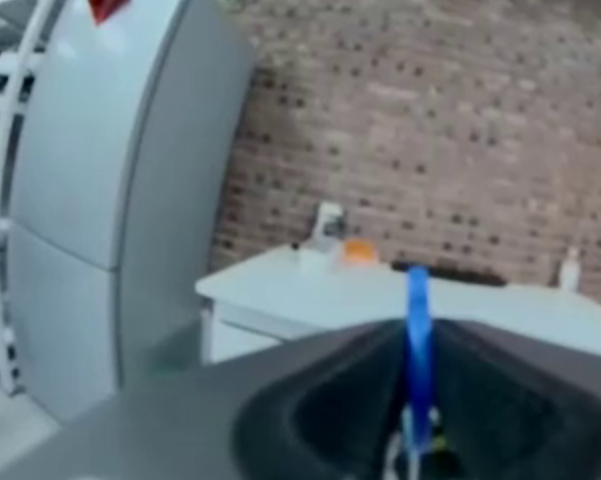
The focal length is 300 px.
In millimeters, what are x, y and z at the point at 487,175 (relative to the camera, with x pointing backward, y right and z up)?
(-1015, 729, 239)

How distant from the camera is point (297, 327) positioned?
2.272 ft

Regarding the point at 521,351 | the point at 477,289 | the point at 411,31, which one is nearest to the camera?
the point at 521,351

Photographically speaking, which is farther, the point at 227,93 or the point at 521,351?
the point at 227,93

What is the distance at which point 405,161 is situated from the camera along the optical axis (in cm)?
109.9

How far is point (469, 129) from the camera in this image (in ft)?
3.31

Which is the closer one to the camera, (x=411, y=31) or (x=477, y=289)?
(x=477, y=289)

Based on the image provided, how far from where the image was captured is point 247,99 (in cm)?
124.4

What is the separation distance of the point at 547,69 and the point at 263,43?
51.22 inches

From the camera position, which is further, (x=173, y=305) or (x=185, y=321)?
(x=185, y=321)

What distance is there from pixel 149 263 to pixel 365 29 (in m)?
1.19

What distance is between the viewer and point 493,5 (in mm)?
881

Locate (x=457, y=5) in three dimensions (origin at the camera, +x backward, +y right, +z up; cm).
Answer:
(-93.2, 62.5, 103.0)

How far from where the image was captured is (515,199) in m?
1.00

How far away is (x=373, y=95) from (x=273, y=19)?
600 mm

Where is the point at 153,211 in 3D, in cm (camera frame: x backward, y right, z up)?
(-90.1, -42.6, 6.9)

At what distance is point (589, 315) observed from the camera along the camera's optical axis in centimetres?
66.5

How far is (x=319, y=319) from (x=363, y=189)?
66.2cm

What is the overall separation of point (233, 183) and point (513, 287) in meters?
1.20

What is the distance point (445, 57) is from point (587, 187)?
0.88 metres

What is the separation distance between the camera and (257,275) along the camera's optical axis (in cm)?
84.1

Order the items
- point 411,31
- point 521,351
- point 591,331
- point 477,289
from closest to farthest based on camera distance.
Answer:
point 521,351 → point 591,331 → point 477,289 → point 411,31

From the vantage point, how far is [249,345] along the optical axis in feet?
2.41
